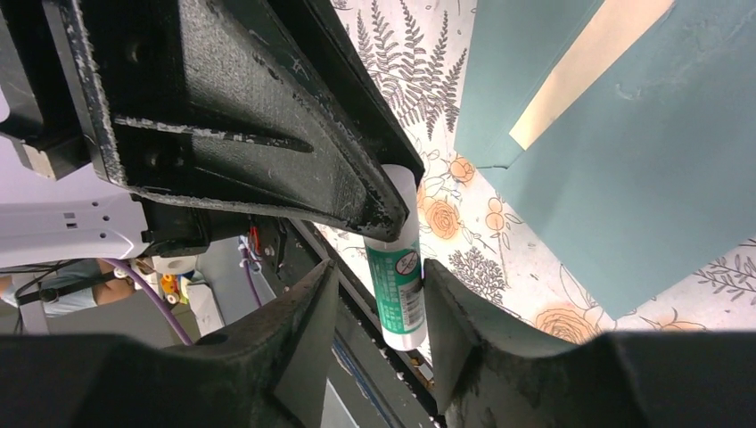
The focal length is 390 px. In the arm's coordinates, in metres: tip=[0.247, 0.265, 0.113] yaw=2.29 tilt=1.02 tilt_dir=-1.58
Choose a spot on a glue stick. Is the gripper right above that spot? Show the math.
Glue stick: pixel (392, 256)
Spot straight below the gripper: (530, 218)
Error right in the image ≈ 0.021 m, after correcting for the viewing angle (in raw pixels, the point is left of the landing spot)
Error up in the image ≈ 0.012 m, after correcting for the viewing angle (in raw pixels, the point is below the landing spot)
Image right, in the arm's axes = (cos(yaw), sin(yaw)) = (cos(2.29), sin(2.29)) = (-0.659, 0.752)
Image up, in the arm's axes = (-sin(yaw), cos(yaw)) = (-0.752, -0.659)
Move = error right × image right + error up × image up = 0.021 × (-0.659, 0.752) + 0.012 × (-0.752, -0.659) = (-0.023, 0.008) m
New position = tip + move = (0.247, 0.265) + (-0.023, 0.008) = (0.224, 0.273) m
Length of the move = √((-0.023)² + 0.008²) = 0.024 m
Lined up (within 0.02 m)? 0.024 ≥ 0.02, so no
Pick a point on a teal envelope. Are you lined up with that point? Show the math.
Teal envelope: pixel (628, 186)
Spot straight below the gripper: (530, 218)
Error right in the image ≈ 0.047 m
Error up in the image ≈ 0.024 m
Image right, in the arm's axes = (cos(yaw), sin(yaw)) = (cos(2.29), sin(2.29)) = (-0.659, 0.752)
Image up, in the arm's axes = (-sin(yaw), cos(yaw)) = (-0.752, -0.659)
Move = error right × image right + error up × image up = 0.047 × (-0.659, 0.752) + 0.024 × (-0.752, -0.659) = (-0.049, 0.020) m
New position = tip + move = (0.247, 0.265) + (-0.049, 0.020) = (0.198, 0.285) m
Length of the move = √((-0.049)² + 0.020²) = 0.053 m
Lined up (within 0.02 m)? 0.053 ≥ 0.02, so no
